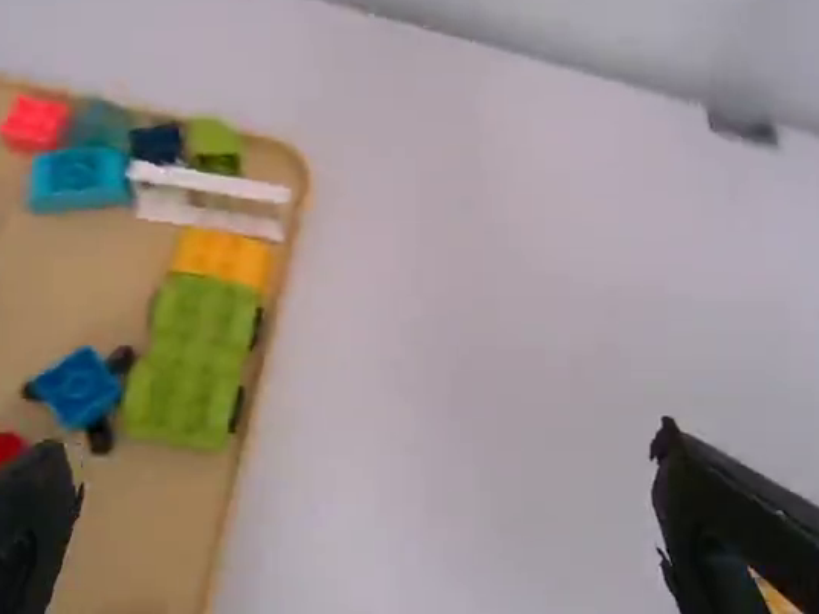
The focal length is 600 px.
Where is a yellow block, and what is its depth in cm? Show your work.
Location: (216, 254)
Opposite edges: (176, 246), (270, 268)
Span in the image = sqrt((270 - 176)^2 + (268 - 246)^2) = 97 px
True span ≈ 5.9 cm
Distance = focal length * true span / span in the image = 600 * 5.9 / 97 = 36.5 cm
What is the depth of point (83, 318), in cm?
35.1
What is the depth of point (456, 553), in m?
0.328
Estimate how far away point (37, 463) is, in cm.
8.4
